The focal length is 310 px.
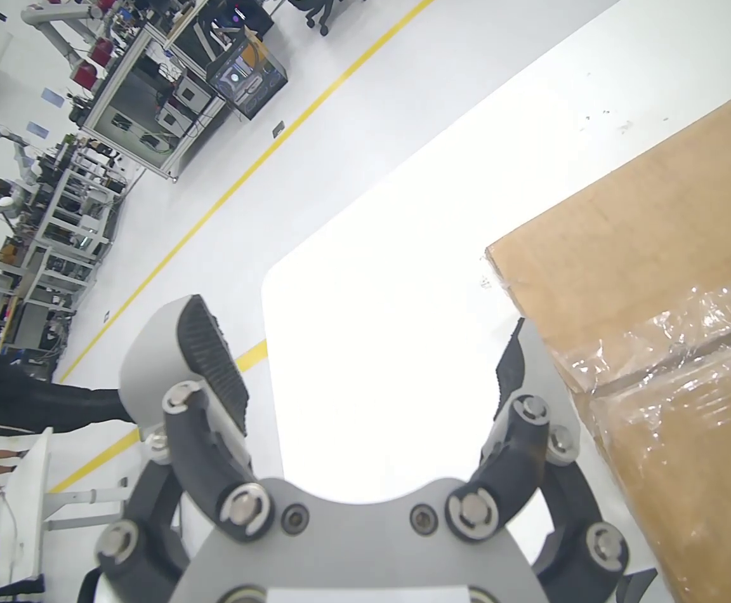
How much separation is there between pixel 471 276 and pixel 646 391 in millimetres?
267

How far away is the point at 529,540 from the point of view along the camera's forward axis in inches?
11.07

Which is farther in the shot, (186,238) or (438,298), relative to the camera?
(186,238)

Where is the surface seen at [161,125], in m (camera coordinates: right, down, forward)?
(-1.962, -1.687, 2.810)

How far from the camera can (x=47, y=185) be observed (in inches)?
150.20

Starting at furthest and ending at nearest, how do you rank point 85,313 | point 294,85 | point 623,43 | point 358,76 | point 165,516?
1. point 85,313
2. point 294,85
3. point 358,76
4. point 623,43
5. point 165,516

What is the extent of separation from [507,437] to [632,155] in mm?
429

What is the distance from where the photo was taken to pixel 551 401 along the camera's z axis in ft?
0.293

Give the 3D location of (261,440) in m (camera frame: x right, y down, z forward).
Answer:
(-0.468, 0.625, 1.344)

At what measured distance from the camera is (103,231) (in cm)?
387.0

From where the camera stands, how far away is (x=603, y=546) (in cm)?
6.3

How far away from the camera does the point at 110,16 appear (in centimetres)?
234.7

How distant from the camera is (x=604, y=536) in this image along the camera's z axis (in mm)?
65

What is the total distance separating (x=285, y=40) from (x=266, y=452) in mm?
3355

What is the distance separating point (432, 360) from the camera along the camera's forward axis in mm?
400

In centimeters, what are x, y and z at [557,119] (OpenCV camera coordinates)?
(26.0, -24.7, 40.1)

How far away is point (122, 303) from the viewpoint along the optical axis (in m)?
2.932

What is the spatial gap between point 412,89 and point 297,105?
1001 millimetres

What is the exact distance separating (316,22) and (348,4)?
0.303 m

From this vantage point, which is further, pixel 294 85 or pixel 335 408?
pixel 294 85

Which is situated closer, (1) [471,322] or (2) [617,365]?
(2) [617,365]

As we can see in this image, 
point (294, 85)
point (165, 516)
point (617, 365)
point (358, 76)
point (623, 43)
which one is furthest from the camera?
point (294, 85)

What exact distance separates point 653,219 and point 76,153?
6284 mm
